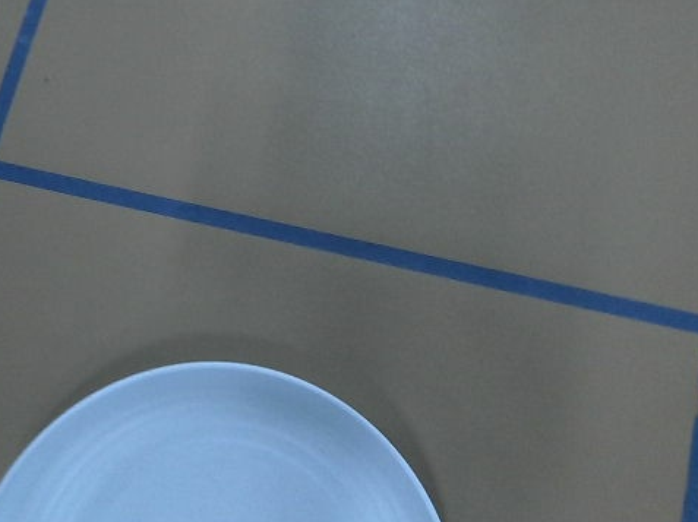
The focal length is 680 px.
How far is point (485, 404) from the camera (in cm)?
34.7
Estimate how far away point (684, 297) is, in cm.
35.2
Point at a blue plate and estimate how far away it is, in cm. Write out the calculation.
Pixel: (193, 471)
Opposite edges: (9, 472), (411, 472)
Size in pixels = 411 - 9 = 402 px
Real size ≈ 19.0 cm
Distance = focal length * real size / size in pixels = 680 * 19.0 / 402 = 32.1 cm
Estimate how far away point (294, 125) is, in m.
0.379
